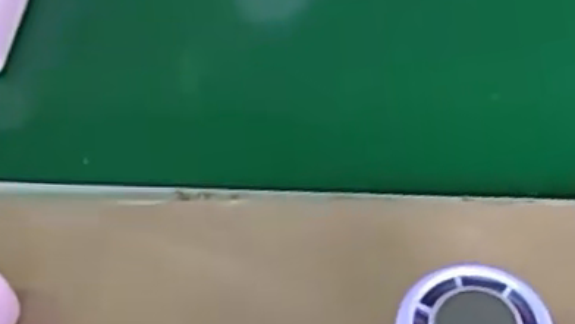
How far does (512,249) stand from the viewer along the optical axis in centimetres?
42.1

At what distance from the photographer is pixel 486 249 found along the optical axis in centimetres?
42.2

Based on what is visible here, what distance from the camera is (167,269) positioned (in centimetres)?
41.1

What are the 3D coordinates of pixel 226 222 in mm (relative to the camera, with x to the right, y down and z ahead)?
(-26, 26, 424)

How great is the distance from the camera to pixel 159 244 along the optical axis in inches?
16.47

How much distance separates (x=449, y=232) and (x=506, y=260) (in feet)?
0.093

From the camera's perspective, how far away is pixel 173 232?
16.61 inches

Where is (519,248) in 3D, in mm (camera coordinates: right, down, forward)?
(102, 38, 421)

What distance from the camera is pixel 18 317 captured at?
40.5 cm

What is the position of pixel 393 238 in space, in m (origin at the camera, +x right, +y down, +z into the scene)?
(0.047, 0.033, 0.427)

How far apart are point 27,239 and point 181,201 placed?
68 millimetres

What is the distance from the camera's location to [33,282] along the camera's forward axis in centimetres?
41.5

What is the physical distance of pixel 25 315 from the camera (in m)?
0.407

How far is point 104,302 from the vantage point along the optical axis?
0.406 m
